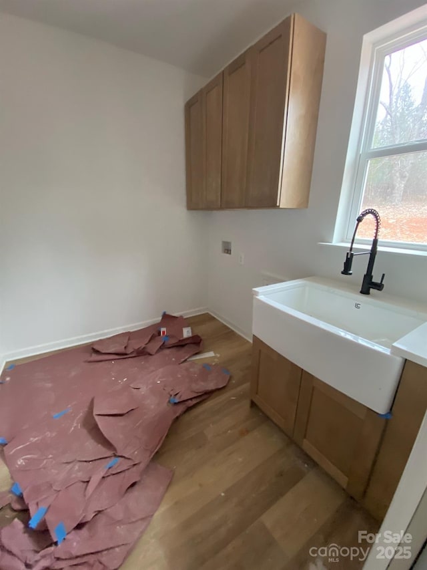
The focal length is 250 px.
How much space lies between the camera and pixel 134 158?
2416 mm

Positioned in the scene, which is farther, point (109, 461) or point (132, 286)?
point (132, 286)

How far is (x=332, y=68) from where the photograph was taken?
1543 mm

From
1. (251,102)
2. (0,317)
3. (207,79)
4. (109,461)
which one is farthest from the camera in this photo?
(207,79)

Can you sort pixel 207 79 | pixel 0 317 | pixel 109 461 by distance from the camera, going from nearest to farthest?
pixel 109 461, pixel 0 317, pixel 207 79

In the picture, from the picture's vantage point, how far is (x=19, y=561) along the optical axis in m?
0.96

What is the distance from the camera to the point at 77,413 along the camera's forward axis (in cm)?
168

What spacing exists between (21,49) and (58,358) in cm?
247

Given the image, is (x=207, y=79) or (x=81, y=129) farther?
(x=207, y=79)

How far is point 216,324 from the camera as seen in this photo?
2.96m

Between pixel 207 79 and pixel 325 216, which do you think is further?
pixel 207 79

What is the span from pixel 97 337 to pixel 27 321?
2.06 feet

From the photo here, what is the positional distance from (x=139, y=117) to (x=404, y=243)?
245 cm

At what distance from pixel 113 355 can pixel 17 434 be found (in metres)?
0.87

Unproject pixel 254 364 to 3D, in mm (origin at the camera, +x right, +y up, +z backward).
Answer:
(274, -529, -1638)

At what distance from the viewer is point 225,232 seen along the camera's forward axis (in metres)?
2.76

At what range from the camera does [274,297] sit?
158cm

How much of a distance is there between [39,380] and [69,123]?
2149mm

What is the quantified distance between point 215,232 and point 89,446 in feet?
7.50

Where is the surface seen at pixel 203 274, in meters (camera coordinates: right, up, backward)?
(-0.12, 0.14, -3.17)

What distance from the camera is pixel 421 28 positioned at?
1285 mm

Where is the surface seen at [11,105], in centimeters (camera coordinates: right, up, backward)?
(-154, 137, -188)

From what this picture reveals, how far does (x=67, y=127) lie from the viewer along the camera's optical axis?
2080mm
